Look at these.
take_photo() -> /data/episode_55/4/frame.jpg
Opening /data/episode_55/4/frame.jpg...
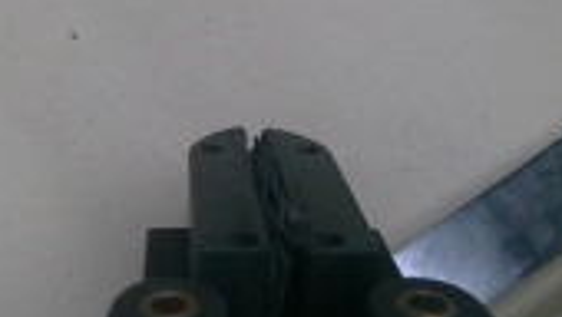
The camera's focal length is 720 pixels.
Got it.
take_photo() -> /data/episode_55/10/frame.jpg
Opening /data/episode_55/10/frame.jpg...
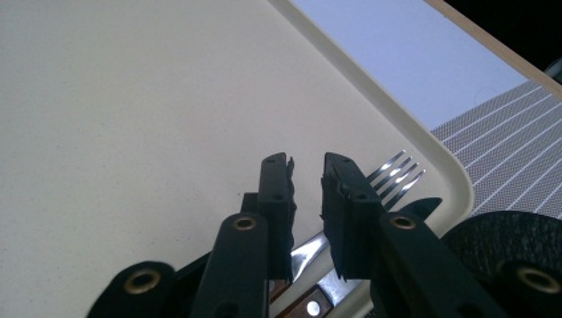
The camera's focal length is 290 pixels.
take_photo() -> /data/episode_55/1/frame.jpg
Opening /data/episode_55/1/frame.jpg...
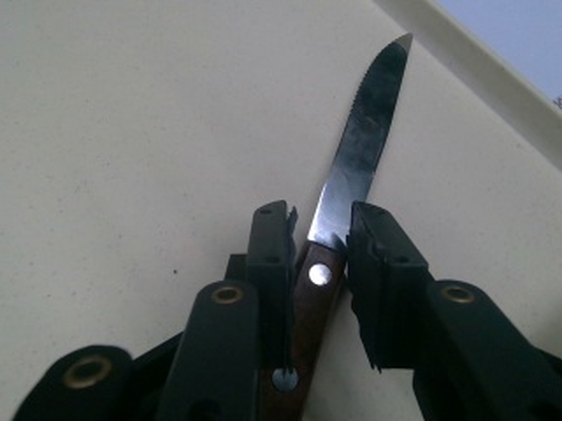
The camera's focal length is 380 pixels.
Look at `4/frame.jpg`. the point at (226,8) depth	13.0 centimetres
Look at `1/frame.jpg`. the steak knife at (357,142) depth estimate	13.2 centimetres
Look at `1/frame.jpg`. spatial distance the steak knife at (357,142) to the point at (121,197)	7.9 centimetres
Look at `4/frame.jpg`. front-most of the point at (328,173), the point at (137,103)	the point at (328,173)
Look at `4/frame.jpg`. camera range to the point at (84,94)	11.7 centimetres
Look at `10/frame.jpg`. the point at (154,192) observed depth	15.1 centimetres
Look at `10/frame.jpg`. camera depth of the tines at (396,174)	19.4 centimetres
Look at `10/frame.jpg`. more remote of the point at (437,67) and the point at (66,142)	the point at (437,67)
